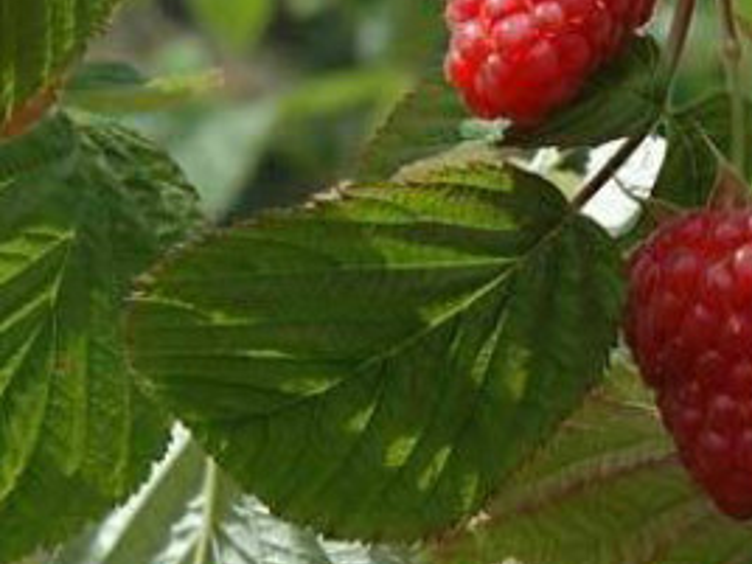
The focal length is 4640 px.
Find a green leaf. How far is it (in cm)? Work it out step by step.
Pixel: (383, 343)
Edge pixels: (158, 394), (618, 287)
Size in the image = √((618 − 158)² + (394 − 287)²) = 472 px
Real size ≈ 3.9 cm
Depth = focal length × real size ÷ size in the image = 4640 × 3.9 ÷ 472 = 38.3 cm
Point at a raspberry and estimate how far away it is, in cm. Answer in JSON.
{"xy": [742, 352], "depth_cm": 37.8}
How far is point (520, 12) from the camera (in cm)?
37.8
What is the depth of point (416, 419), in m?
0.379
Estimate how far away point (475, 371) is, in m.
0.382
